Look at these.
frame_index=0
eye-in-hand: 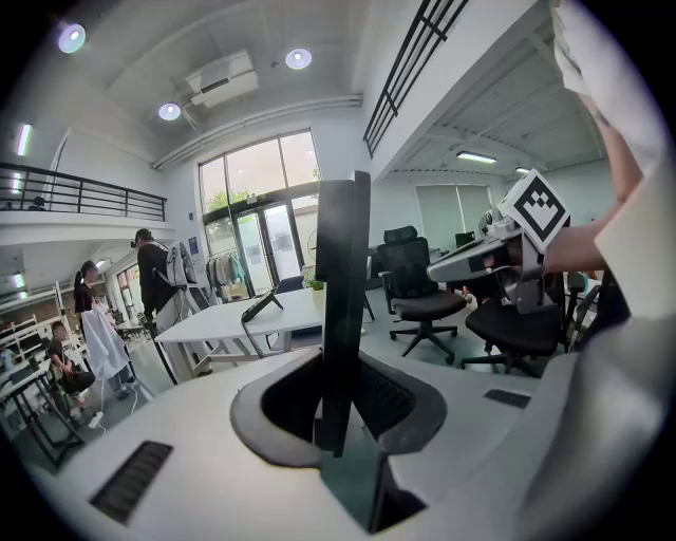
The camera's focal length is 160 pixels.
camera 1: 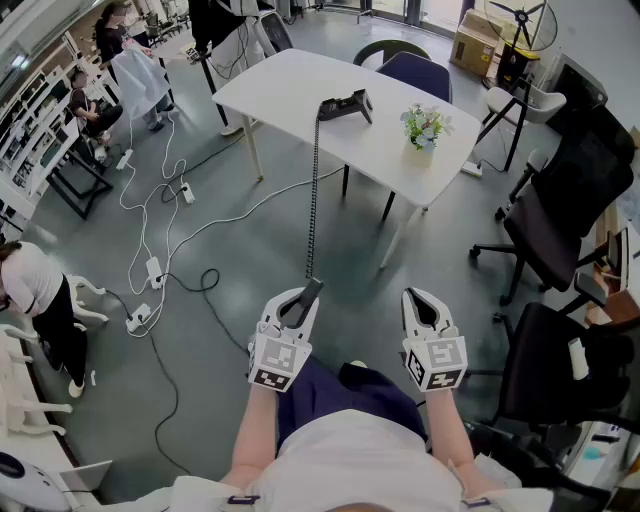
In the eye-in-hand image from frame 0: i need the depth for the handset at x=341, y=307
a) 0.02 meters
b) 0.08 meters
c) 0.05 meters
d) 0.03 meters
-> b) 0.08 meters
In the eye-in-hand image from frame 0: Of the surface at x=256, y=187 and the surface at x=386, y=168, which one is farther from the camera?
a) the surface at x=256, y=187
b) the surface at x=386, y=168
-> a) the surface at x=256, y=187
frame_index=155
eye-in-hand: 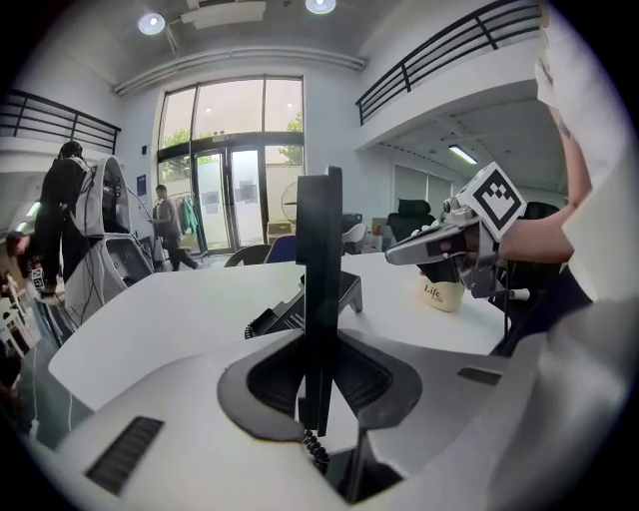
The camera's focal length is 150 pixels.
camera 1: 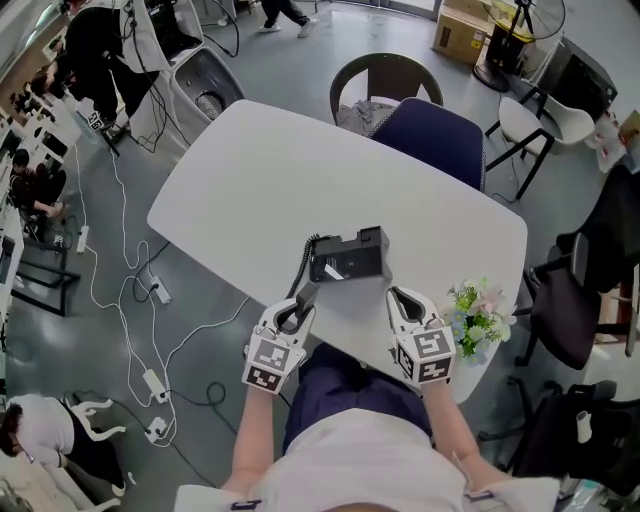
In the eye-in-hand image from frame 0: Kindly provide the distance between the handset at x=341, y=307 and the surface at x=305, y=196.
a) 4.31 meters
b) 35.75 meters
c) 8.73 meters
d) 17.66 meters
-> a) 4.31 meters
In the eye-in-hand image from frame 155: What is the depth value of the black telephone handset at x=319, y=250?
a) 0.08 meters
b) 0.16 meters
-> a) 0.08 meters
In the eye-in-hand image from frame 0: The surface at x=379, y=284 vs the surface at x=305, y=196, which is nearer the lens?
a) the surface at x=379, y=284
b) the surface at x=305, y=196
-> a) the surface at x=379, y=284
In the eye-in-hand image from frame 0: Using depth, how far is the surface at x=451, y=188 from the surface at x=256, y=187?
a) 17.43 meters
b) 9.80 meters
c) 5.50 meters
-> c) 5.50 meters
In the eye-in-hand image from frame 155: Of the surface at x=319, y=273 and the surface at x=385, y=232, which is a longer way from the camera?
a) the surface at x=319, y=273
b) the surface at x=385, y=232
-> b) the surface at x=385, y=232
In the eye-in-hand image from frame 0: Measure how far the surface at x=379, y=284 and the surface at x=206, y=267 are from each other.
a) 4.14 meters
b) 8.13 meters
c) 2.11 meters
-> a) 4.14 meters
